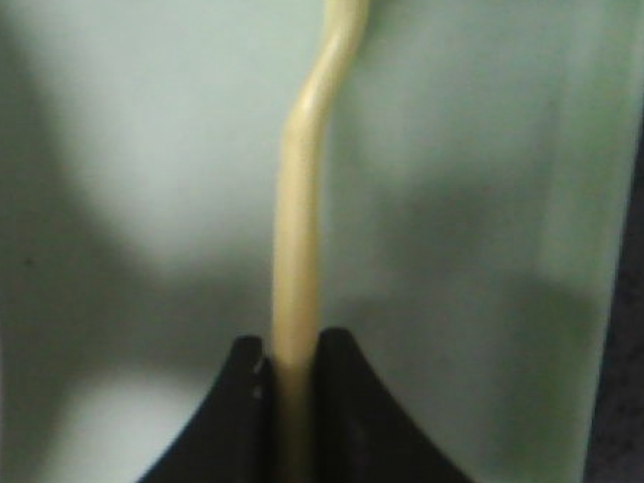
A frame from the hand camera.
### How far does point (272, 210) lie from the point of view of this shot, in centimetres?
Roughly 13.2 centimetres.

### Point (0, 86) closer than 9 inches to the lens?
Yes.

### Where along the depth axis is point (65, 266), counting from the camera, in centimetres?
Roughly 13.3 centimetres.

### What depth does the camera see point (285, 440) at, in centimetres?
Roughly 10.2 centimetres.

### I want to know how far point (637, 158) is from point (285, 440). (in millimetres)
Roughly 83 millimetres.

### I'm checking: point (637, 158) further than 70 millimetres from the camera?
Yes.

